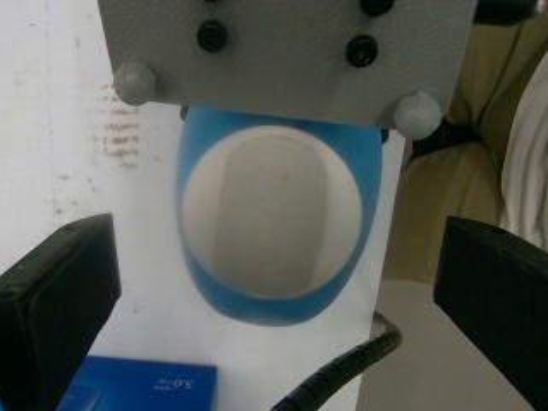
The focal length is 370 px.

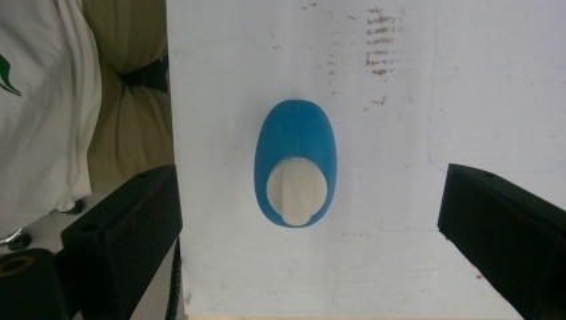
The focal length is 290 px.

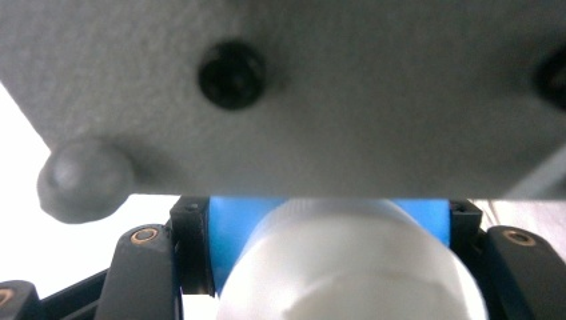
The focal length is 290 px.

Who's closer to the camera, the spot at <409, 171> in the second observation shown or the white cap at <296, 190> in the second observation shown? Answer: white cap at <296, 190> in the second observation shown
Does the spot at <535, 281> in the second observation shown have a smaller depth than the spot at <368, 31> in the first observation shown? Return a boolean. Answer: True
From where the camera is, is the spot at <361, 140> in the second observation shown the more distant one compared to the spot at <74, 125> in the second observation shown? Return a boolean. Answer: False
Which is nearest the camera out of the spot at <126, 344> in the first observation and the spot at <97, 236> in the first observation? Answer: spot at <97, 236> in the first observation
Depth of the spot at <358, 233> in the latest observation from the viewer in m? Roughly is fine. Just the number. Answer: 0.06
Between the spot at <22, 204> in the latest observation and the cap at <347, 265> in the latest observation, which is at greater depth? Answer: spot at <22, 204> in the latest observation
